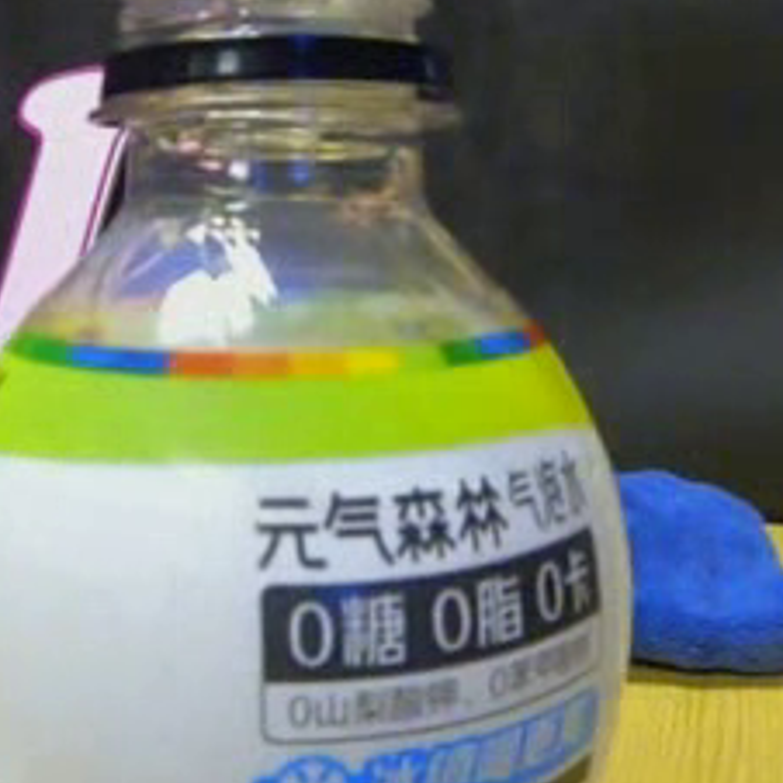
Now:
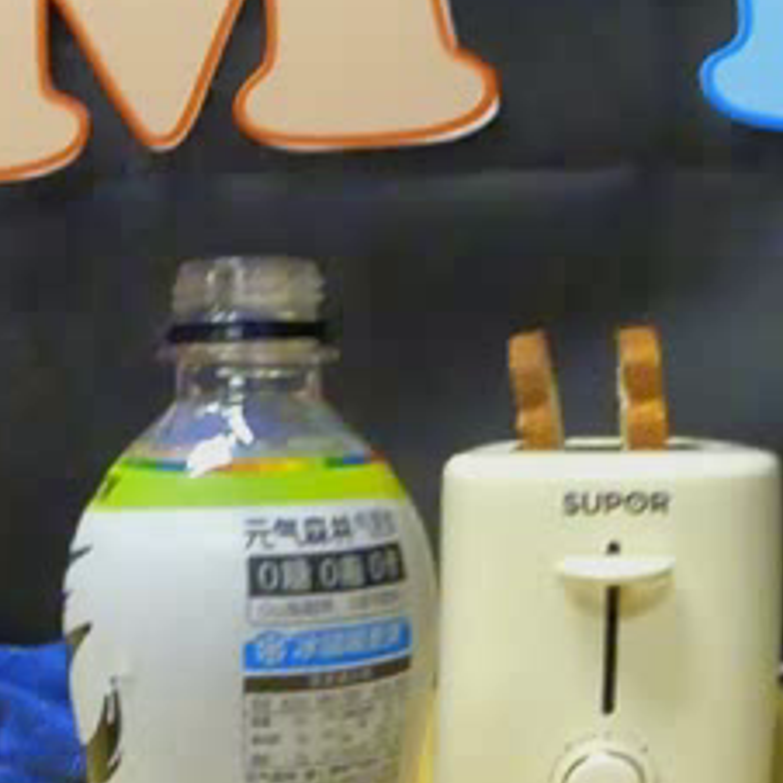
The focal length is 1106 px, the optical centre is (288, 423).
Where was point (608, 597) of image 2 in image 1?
out of view
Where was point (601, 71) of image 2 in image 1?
out of view
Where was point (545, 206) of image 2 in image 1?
out of view
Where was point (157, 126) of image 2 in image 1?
out of view
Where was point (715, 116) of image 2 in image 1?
out of view
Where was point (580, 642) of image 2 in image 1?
out of view
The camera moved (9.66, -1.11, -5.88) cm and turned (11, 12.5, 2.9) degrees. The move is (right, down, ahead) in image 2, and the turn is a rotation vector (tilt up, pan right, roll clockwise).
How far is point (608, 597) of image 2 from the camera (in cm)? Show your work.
Same point in image 1: out of view, so can't triangulate
Estimated depth ≈ 36.7 cm
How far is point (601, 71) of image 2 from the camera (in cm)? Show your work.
Same point in image 1: out of view, so can't triangulate
Estimated depth ≈ 68.6 cm
